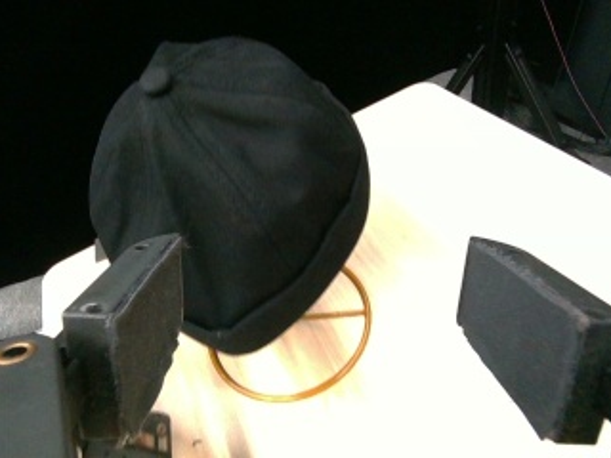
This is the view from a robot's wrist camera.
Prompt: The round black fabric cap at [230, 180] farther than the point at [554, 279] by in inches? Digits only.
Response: 4.8

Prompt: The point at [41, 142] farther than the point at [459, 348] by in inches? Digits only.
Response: 25.4

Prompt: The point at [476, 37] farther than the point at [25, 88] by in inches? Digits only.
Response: 19.3

